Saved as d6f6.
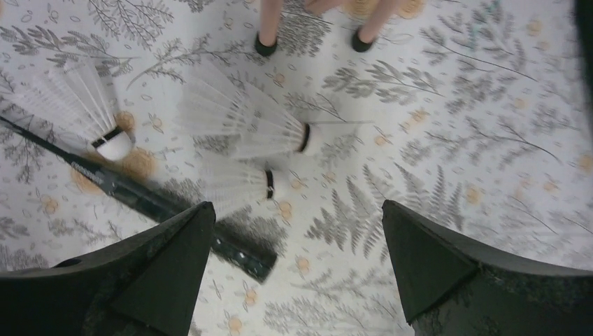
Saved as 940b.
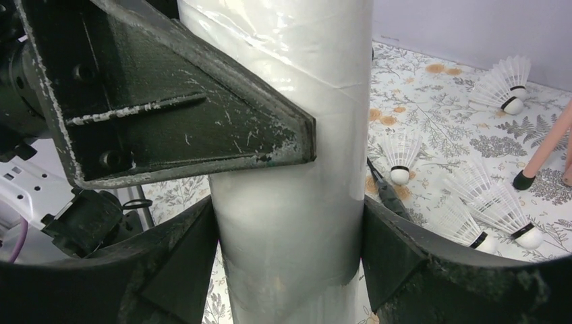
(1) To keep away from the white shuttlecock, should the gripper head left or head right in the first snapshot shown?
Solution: right
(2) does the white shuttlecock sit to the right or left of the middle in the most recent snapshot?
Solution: right
